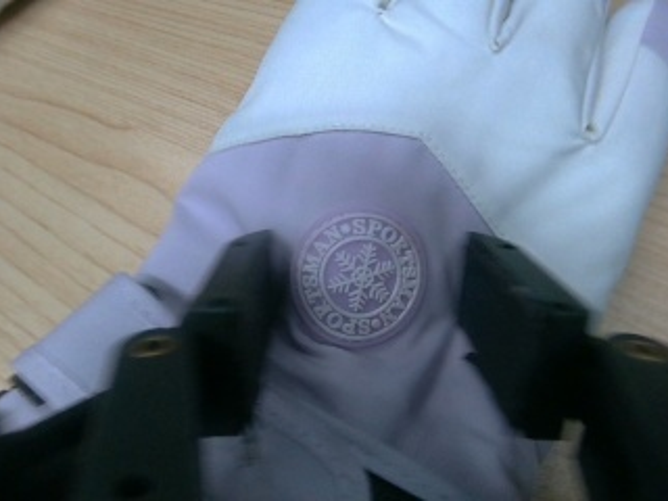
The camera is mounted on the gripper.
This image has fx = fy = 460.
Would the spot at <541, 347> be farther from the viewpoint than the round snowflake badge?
no
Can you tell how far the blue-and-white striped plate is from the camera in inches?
I can't find the blue-and-white striped plate in this picture.
